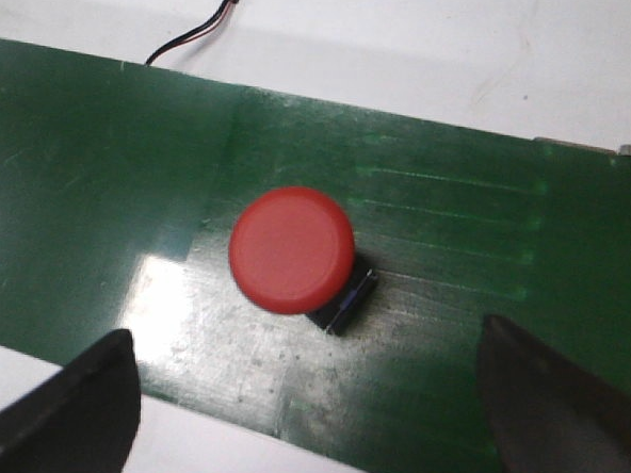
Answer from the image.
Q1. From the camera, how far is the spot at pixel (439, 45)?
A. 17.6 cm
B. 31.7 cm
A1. B

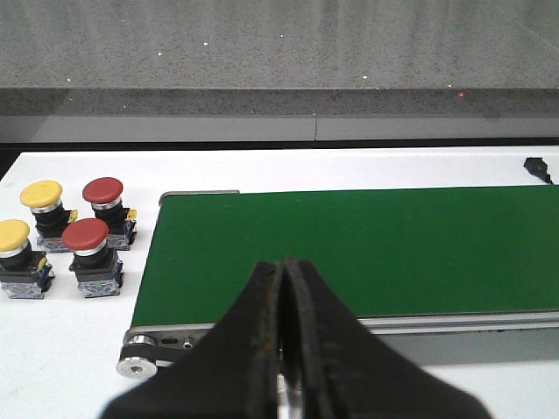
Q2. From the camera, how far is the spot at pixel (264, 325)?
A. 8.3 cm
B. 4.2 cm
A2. A

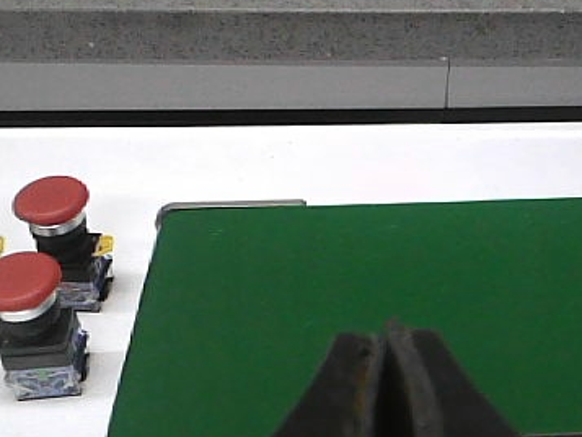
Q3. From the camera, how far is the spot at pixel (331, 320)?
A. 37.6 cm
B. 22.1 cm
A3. A

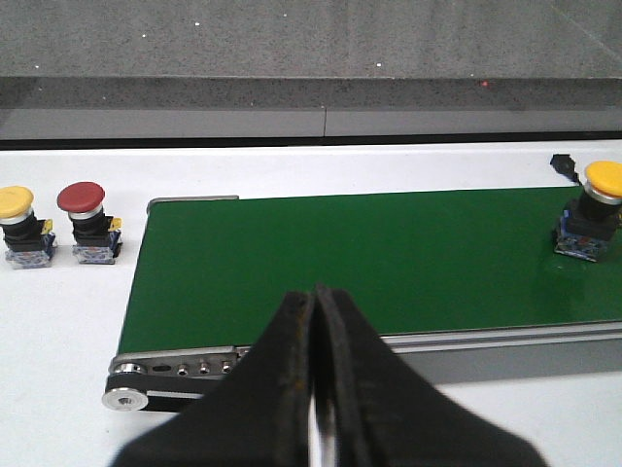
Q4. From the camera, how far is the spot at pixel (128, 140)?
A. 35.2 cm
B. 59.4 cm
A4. B

